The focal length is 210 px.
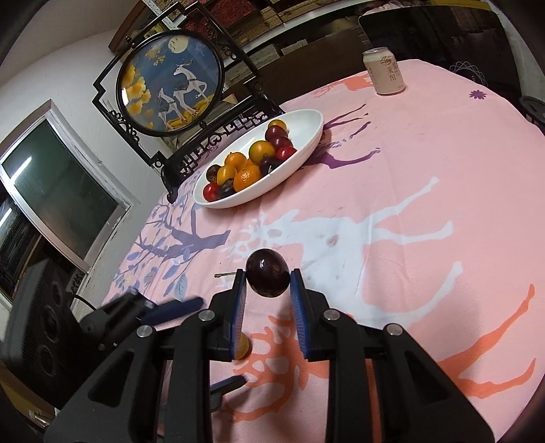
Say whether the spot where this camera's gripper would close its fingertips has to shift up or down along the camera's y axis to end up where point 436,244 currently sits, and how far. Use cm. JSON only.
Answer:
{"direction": "up", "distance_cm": 2.1}

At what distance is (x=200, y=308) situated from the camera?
0.17 metres

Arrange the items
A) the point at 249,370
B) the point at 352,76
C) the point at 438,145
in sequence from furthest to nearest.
the point at 352,76
the point at 438,145
the point at 249,370

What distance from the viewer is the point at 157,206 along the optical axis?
591 millimetres

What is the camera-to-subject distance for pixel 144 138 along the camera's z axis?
49.39 inches

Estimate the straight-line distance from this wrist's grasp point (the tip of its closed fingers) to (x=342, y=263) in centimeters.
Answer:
6.2

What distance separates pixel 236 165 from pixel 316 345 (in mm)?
326

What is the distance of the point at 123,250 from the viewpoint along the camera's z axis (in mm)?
1121

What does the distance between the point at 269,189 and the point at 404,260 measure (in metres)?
0.18

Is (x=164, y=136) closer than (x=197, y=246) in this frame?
No

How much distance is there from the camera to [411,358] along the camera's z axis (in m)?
0.05

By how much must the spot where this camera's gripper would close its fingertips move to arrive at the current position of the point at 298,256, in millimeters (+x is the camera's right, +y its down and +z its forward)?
(25, -6, 56)

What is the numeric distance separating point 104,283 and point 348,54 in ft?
6.24

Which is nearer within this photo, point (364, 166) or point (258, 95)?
point (364, 166)

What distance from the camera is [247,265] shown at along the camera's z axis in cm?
12.8

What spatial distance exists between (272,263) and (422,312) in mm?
102

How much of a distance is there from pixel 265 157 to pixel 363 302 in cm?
19.7

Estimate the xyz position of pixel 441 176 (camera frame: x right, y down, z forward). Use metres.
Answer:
(0.157, -0.042, 0.140)

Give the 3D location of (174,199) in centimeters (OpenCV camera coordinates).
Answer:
(-26.9, -6.6, 54.6)

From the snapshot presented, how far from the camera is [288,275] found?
0.412 ft

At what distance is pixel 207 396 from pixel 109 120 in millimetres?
679

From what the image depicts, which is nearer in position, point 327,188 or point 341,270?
point 341,270

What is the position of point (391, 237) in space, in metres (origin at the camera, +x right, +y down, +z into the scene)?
(0.094, 0.011, 0.143)

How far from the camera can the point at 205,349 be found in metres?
0.06

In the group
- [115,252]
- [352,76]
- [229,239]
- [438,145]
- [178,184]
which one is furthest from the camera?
[115,252]

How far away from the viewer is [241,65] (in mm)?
1001

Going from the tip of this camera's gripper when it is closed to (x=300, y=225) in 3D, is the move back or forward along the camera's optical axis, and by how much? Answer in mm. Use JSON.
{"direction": "forward", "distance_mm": 81}
